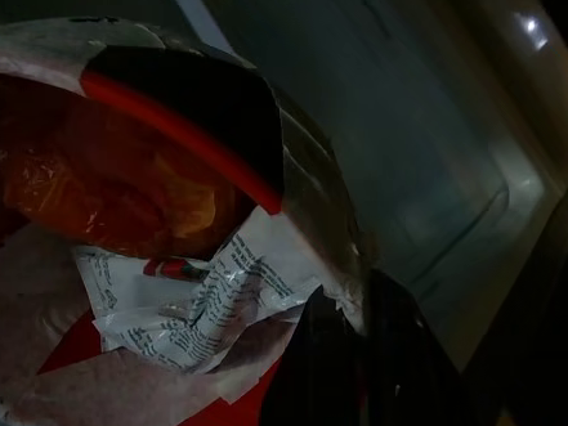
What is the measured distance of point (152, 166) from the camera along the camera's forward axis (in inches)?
5.43

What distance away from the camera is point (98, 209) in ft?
0.47

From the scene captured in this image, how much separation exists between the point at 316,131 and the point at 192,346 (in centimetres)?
7.0

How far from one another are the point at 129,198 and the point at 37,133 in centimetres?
2.8

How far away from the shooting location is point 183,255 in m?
0.14

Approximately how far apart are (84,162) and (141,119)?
0.241 feet

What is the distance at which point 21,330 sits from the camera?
0.515 feet

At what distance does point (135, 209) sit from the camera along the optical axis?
14.4 cm

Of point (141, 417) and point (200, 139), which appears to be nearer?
point (200, 139)

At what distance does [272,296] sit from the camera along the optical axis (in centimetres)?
12.6

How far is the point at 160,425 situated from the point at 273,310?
0.178ft

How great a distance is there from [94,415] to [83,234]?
5.2 centimetres

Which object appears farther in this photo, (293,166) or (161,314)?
(161,314)

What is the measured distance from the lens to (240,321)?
0.13m

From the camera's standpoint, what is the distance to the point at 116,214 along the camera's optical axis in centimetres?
14.4

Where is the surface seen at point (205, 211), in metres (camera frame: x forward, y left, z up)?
(0.138, 0.020, 0.000)

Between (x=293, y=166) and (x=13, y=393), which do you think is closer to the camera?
(x=293, y=166)

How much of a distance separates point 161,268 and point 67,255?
37 mm

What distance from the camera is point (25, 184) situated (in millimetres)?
144

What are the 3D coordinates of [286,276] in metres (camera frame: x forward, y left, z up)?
(0.117, -0.001, -0.014)

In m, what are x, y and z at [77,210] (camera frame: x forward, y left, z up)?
(0.142, 0.054, 0.001)
